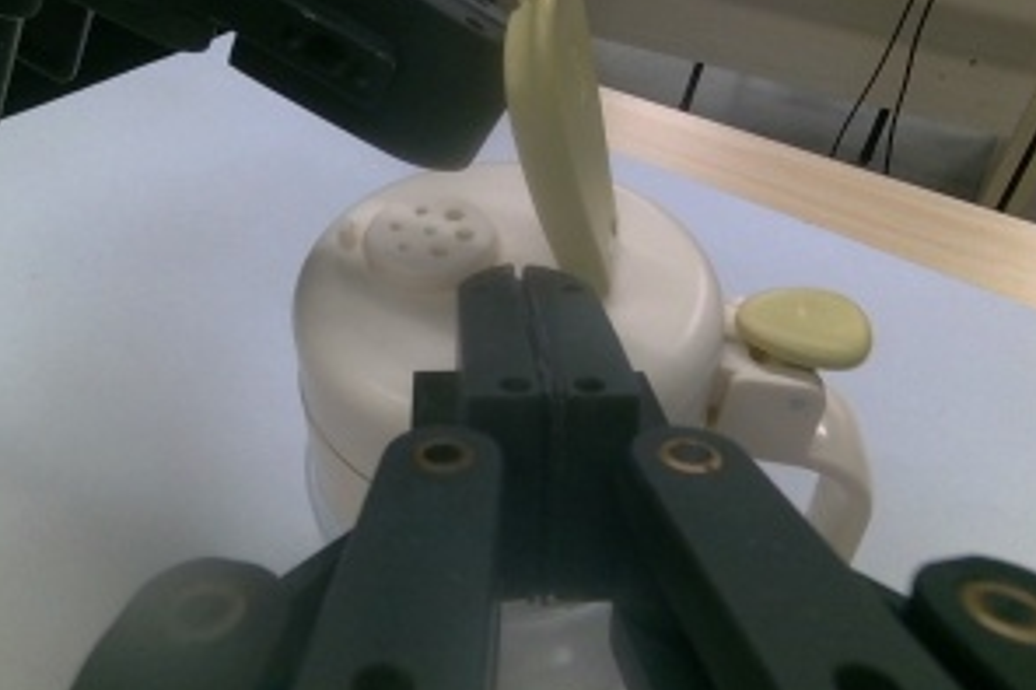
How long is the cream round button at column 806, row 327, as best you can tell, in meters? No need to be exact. about 0.02 meters
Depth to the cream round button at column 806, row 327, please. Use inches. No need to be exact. about 5 inches
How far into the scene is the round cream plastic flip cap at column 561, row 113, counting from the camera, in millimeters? about 110 millimeters
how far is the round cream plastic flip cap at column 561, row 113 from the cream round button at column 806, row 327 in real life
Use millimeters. about 57 millimeters
